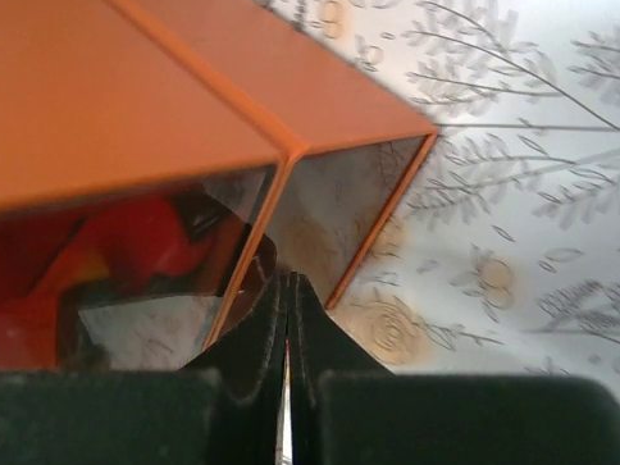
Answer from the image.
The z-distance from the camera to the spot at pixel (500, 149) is 155 mm.
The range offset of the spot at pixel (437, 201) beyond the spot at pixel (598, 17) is 41 mm.
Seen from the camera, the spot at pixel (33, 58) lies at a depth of 110 mm.
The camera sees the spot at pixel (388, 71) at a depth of 173 mm.
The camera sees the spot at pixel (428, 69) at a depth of 164 mm.
